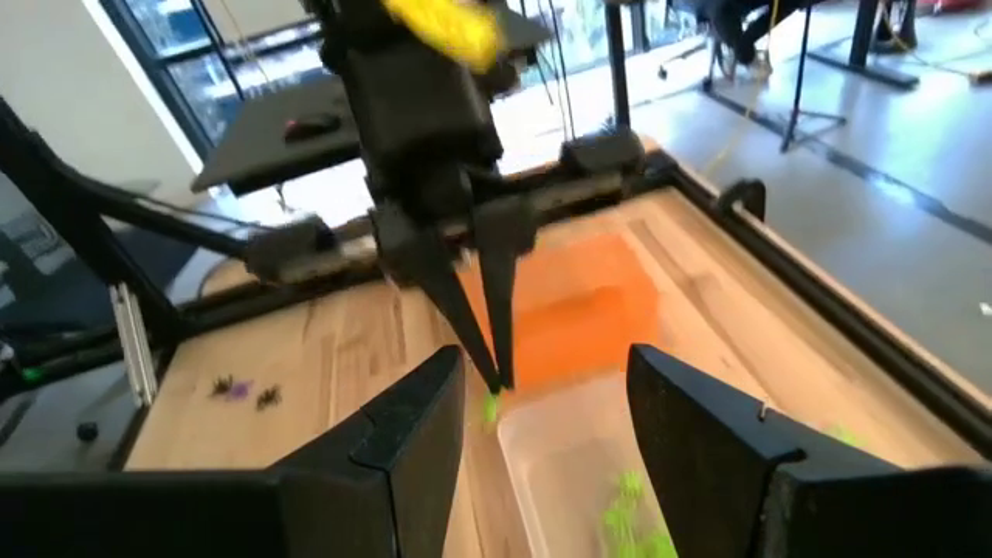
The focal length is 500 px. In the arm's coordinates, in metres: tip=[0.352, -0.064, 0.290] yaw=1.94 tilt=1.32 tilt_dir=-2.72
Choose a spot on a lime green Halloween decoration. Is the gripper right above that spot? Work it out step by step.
Lime green Halloween decoration: pixel (489, 406)
Where the gripper would land: below the image
Gap right in the image ≈ -0.092 m
Gap up in the image ≈ 0.246 m
Image right, in the arm's axes = (cos(yaw), sin(yaw)) = (cos(1.94), sin(1.94)) = (-0.361, 0.933)
Image up, in the arm's axes = (-sin(yaw), cos(yaw)) = (-0.933, -0.361)
Move = gap right × image right + gap up × image up = -0.092 × (-0.361, 0.933) + 0.246 × (-0.933, -0.361) = (-0.196, -0.175) m
New position = tip + move = (0.352, -0.064) + (-0.196, -0.175) = (0.156, -0.239) m
Length of the move = √((-0.196)² + (-0.175)²) = 0.263 m
Lined up (within 0.02 m)? 0.263 ≥ 0.02, so no
